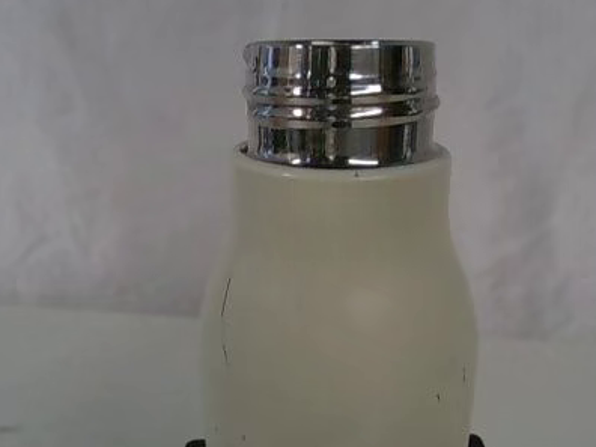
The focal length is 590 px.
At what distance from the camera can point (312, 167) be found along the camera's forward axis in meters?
0.12

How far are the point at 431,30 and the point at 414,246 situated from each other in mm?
383

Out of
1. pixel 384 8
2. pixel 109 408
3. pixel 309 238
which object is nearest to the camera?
pixel 309 238

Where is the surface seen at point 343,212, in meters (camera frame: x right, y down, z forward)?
(0.009, -0.002, 0.115)

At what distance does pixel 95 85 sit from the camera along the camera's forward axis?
1.708 ft

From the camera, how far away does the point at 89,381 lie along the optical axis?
1.339 ft

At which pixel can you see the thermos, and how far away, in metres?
[340, 392], 0.121 metres

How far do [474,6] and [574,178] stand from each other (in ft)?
0.52

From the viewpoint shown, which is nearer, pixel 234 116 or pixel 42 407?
pixel 42 407

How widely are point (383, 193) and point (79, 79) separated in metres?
0.47

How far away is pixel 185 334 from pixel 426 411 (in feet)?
1.21

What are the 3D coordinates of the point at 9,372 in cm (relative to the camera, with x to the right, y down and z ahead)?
(-20.7, 10.7, 42.1)

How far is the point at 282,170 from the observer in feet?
0.38

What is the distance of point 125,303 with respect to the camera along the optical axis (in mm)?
578

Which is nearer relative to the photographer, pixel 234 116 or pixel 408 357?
pixel 408 357

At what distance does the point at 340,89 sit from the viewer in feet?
0.37

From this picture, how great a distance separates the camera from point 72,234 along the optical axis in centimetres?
56.7

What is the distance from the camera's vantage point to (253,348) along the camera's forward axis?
4.92 inches
